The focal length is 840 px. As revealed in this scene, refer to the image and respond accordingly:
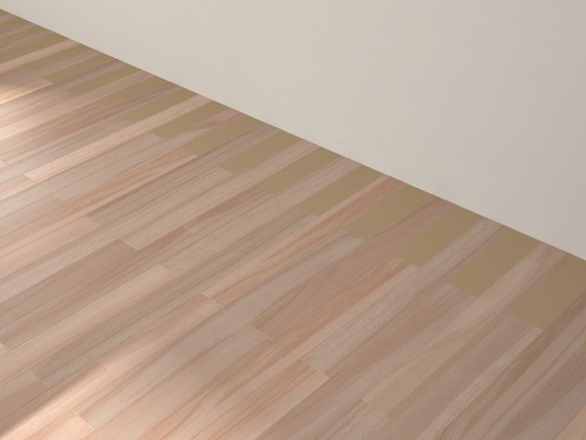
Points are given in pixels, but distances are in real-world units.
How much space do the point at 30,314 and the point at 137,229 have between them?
38cm

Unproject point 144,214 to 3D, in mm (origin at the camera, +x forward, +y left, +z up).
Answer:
(2341, 413, 17)

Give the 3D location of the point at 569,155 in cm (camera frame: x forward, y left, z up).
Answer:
(194, -65, 15)

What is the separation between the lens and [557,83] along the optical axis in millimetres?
1875

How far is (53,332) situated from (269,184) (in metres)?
0.76

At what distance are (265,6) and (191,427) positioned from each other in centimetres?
131

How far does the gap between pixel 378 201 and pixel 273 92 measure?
0.57 m

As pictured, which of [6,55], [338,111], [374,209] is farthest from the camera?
[6,55]

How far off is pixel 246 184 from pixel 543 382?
3.42 ft

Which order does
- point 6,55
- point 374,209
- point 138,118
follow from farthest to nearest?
point 6,55, point 138,118, point 374,209

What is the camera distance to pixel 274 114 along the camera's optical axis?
2687 mm

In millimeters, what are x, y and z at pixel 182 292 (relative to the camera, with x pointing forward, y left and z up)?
(2049, 267, -173)

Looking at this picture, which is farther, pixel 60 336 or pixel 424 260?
pixel 424 260

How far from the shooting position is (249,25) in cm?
258

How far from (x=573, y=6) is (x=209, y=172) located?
1176mm

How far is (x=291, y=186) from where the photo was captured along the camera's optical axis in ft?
7.91

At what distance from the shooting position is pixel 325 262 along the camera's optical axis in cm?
211

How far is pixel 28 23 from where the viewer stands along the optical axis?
3.66 meters

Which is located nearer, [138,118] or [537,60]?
[537,60]

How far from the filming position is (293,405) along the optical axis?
1732 millimetres

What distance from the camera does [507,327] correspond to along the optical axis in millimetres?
1877

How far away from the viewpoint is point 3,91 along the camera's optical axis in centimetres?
307

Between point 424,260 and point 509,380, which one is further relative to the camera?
point 424,260
